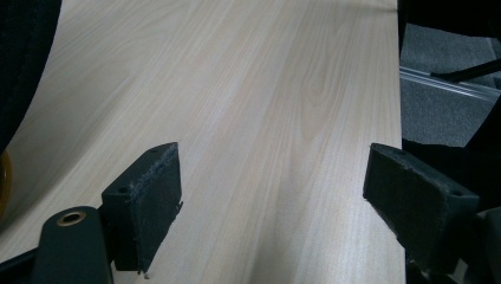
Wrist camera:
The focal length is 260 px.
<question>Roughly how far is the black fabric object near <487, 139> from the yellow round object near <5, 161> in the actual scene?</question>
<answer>roughly 23.9 in</answer>
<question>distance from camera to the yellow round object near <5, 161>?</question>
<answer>roughly 6.4 in</answer>
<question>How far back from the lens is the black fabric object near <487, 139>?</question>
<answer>roughly 16.6 in</answer>
